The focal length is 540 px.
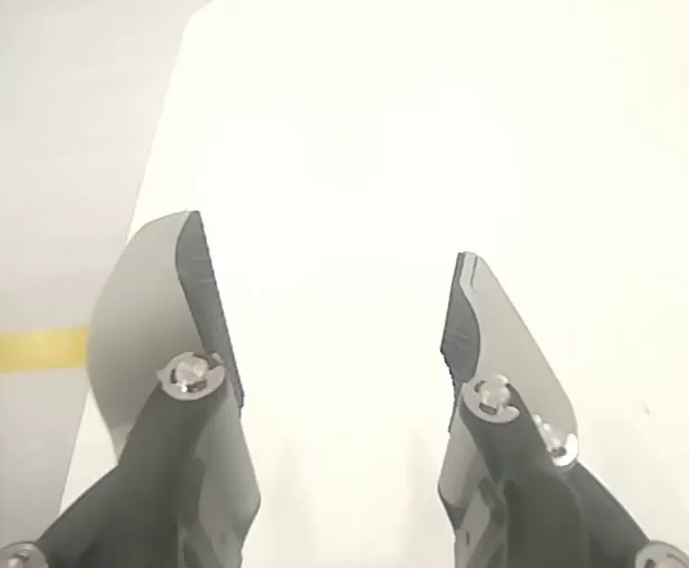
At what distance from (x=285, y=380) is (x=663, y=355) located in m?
0.183

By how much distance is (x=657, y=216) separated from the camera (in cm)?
29.6

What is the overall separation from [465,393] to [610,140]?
29.8 centimetres

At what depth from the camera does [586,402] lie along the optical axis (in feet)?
0.809

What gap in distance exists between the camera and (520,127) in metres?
0.350

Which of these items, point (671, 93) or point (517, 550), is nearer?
point (517, 550)

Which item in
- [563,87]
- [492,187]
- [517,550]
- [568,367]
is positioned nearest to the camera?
[517,550]

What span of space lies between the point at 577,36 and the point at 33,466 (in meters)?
1.199

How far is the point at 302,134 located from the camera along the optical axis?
38.4 cm

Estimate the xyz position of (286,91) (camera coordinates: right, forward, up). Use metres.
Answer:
(-0.044, 0.414, 0.149)

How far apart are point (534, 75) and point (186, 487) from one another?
1.252 ft

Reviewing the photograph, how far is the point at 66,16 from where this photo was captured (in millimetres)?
2134

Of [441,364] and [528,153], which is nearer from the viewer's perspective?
[441,364]

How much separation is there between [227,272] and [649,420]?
0.768 feet

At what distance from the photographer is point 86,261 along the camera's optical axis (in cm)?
136.8

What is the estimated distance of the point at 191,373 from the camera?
9.0 centimetres

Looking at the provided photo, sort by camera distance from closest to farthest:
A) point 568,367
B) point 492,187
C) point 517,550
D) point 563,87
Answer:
1. point 517,550
2. point 568,367
3. point 492,187
4. point 563,87

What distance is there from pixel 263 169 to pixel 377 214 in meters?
0.093

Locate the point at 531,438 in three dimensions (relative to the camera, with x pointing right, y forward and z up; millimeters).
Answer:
(29, 84, -24)

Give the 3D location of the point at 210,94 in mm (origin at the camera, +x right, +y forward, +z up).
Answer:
(-107, 429, 152)

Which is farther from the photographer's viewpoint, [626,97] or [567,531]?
[626,97]

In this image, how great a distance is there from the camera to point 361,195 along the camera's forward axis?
13.48 inches

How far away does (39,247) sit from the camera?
142.7 centimetres
